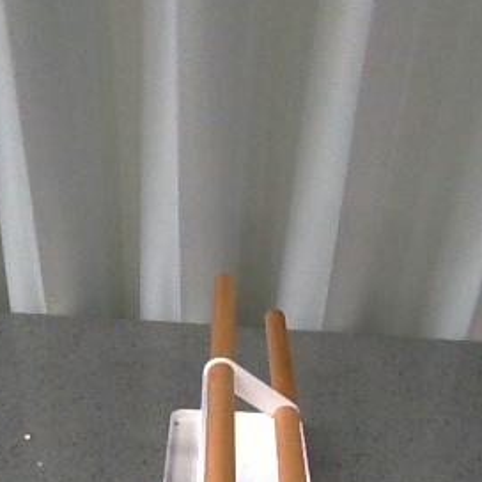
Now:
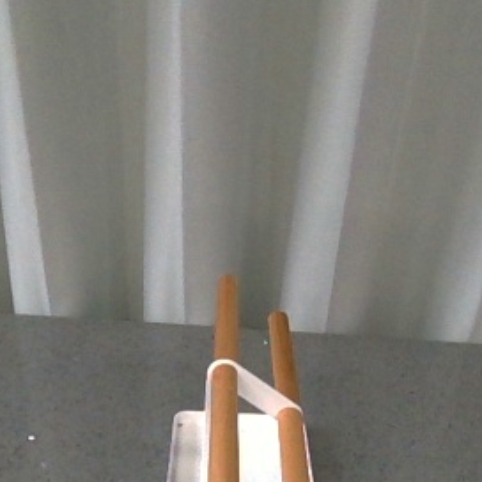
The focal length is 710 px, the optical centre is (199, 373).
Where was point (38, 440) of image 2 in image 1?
[34, 439]
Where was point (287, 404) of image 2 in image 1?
[284, 403]
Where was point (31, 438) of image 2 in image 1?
[27, 437]
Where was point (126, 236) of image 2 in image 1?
[123, 234]
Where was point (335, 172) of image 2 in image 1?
[332, 170]
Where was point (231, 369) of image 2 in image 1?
[227, 367]
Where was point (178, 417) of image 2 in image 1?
[174, 415]
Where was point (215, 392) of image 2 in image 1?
[211, 391]
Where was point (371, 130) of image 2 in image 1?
[367, 127]
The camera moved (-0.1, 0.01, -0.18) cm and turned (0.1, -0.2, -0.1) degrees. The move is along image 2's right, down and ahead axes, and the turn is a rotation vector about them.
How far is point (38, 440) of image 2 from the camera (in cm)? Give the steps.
In image 1: (34, 439)
Lens distortion: small
Without the rotation = (34, 439) rotated by (-0.1, 0.2, 0.1) degrees = (36, 440)
Disparity in x = 36 − 38 = -2 px, too small to triangulate
Depth ≈ 57.5 cm
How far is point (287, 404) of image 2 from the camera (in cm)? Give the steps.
In image 1: (284, 403)
Lens distortion: small
Without the rotation = (284, 403) rotated by (-0.1, 0.2, 0.1) degrees = (286, 404)
Disparity in x = 286 − 287 = -1 px, too small to triangulate
Depth ≈ 42.6 cm
